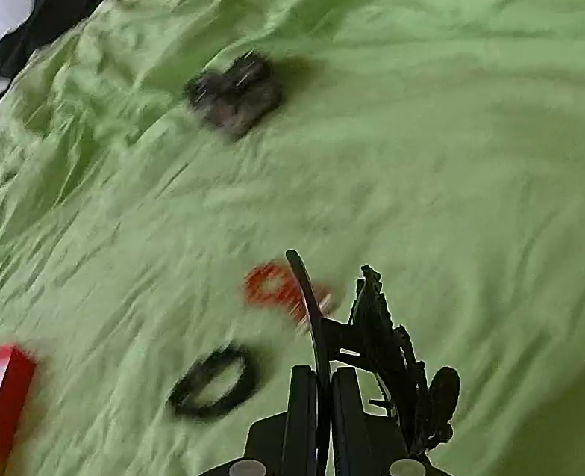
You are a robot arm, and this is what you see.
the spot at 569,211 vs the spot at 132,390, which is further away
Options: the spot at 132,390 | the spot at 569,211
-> the spot at 132,390
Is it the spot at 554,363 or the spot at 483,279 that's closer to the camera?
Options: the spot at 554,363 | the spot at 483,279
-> the spot at 554,363
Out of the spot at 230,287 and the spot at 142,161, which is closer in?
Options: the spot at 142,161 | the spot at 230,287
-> the spot at 230,287
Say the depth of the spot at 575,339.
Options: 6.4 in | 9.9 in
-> 6.4 in
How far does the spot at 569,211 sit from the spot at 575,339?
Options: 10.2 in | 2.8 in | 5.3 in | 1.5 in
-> 2.8 in
